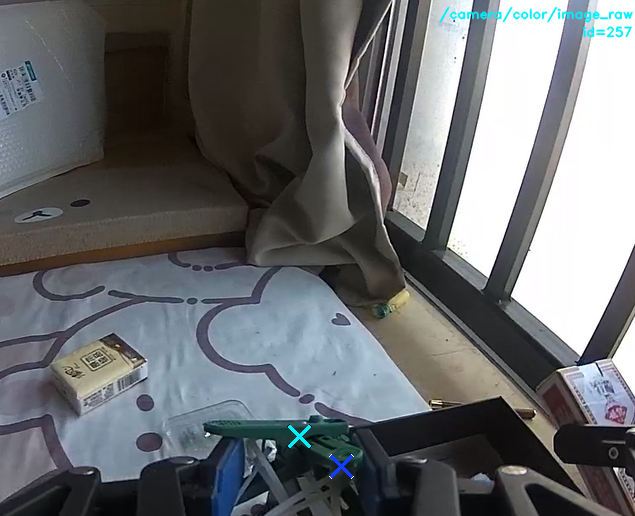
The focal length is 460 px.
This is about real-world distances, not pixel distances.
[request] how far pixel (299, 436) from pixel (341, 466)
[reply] approximately 2.0cm
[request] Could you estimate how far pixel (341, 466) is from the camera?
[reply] approximately 11.7cm
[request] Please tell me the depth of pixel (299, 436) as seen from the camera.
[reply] approximately 13.2cm
